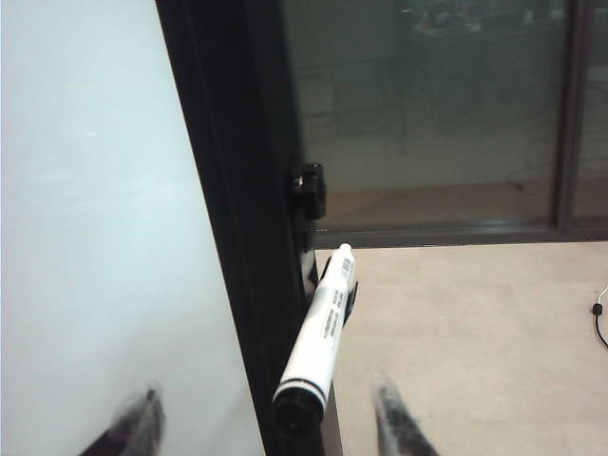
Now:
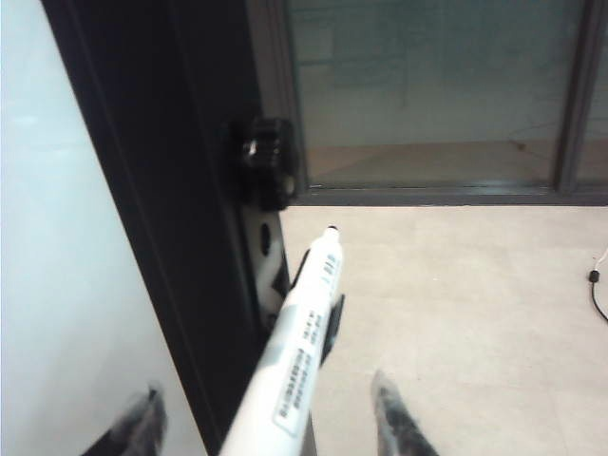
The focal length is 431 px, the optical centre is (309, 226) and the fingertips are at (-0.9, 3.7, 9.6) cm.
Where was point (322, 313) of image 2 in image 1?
[343, 292]
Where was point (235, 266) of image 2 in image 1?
[289, 256]
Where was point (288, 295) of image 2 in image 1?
[320, 282]
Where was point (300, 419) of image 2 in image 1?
[334, 344]
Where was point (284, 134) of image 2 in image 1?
[318, 172]
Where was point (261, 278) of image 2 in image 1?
[303, 269]
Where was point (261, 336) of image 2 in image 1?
[305, 306]
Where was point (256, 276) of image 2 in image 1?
[301, 265]
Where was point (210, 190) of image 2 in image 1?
[276, 207]
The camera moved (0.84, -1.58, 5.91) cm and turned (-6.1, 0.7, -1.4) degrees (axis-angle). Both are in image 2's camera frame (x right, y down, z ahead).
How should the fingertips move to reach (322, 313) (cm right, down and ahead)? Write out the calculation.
In image 1: (343, 292)
Lens distortion: small
Without the rotation = (343, 292) rotated by (6.1, -0.7, 1.4) degrees = (336, 246)
Parallax in y = 246 - 313 = -67 px
Pixels from centre = 246 - 226 = 20 px
Depth = (focal length · move down - pixels from centre · move ahead) / parallax = (431 · (-1.58) - 20 · 5.91) / (-67) = (-680.98 - 118.2) / (-67) = -799.18 / (-67) = 11.9 cm
Right of the camera = (x - centre x) · depth / focal length = (322 - 309) · 11.9 / 431 = 0.4 cm
Down from the camera = (y - centre y) · depth / focal length = (313 - 226) · 11.9 / 431 = 2.4 cm
Offset = (right, down, depth) - fingertips = (0.4, 2.4, 11.9) - (-0.9, 3.7, 9.6) = (1.3, -1.3, 2.3) cm
Between the fingers? no
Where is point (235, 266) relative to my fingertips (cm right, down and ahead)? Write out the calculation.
In image 1: (289, 256)
Lens distortion: small
Without the rotation = (289, 256) rotated by (6.1, -0.7, 1.4) degrees = (284, 210)
Parallax in y = 210 - 266 = -56 px
Pixels from centre = 210 - 226 = -16 px
Depth = (focal length · move down - pixels from centre · move ahead) / parallax = (431 · (-1.58) - (-16) · 5.91) / (-56) = (-680.98 - (-94.56)) / (-56) = -586.42 / (-56) = 10.5 cm
Right of the camera = (x - centre x) · depth / focal length = (235 - 309) · 10.5 / 431 = -1.8 cm
Down from the camera = (y - centre y) · depth / focal length = (266 - 226) · 10.5 / 431 = 1.0 cm
Offset = (right, down, depth) - fingertips = (-1.8, 1.0, 10.5) - (-0.9, 3.7, 9.6) = (-0.9, -2.7, 0.9) cm
Between the fingers? no
